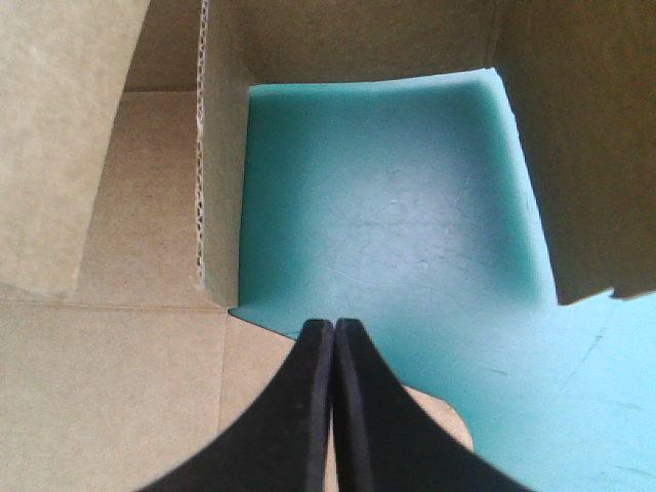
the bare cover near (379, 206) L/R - right
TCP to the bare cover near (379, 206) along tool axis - 4 in
